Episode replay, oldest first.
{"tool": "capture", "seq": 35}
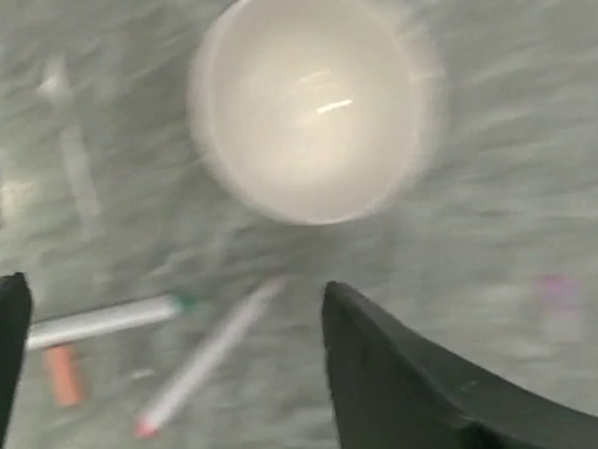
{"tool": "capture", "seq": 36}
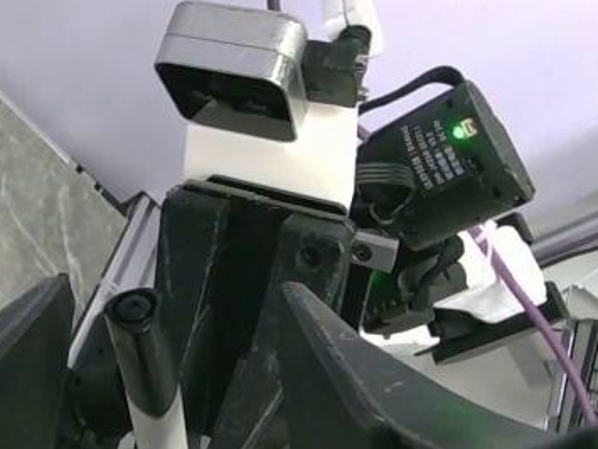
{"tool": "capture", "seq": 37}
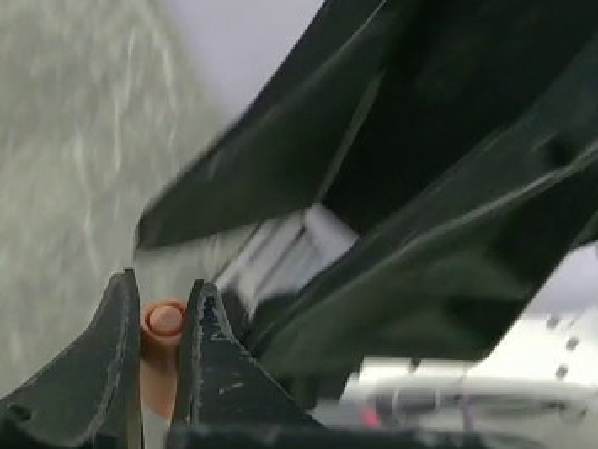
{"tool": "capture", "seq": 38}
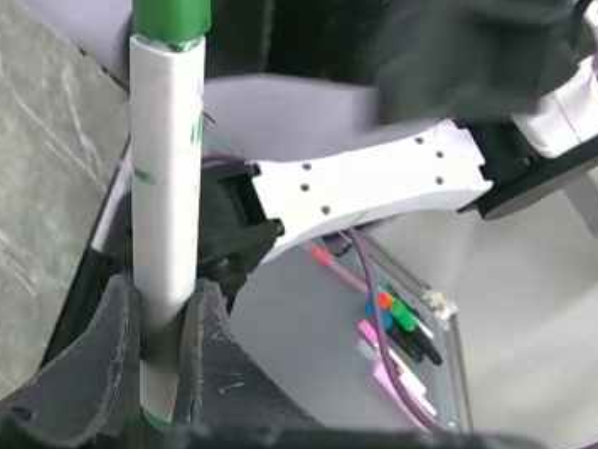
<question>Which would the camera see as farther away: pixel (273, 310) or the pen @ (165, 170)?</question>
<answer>pixel (273, 310)</answer>
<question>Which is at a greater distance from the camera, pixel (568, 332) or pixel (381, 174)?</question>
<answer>pixel (568, 332)</answer>
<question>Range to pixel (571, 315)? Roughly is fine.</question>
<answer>1107 millimeters</answer>
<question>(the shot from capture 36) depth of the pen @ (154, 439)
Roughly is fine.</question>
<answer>159 millimeters</answer>
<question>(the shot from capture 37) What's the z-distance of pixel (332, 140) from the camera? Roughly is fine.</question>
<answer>194 millimeters</answer>
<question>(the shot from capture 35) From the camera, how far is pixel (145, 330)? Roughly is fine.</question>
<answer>353 millimeters</answer>
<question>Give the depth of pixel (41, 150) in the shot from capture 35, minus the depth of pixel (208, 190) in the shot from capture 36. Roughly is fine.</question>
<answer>122 millimeters</answer>
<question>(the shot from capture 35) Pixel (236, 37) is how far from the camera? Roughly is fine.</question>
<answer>316 millimeters</answer>
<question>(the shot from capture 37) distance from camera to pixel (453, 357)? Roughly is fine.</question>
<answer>182 millimeters</answer>
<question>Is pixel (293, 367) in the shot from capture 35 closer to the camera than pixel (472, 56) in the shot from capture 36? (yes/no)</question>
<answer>yes</answer>
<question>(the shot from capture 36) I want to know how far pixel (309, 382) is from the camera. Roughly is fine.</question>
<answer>104 millimeters</answer>
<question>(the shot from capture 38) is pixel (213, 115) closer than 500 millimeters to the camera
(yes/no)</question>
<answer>no</answer>
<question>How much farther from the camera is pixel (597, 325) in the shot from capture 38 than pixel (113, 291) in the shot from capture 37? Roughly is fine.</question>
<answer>994 millimeters</answer>
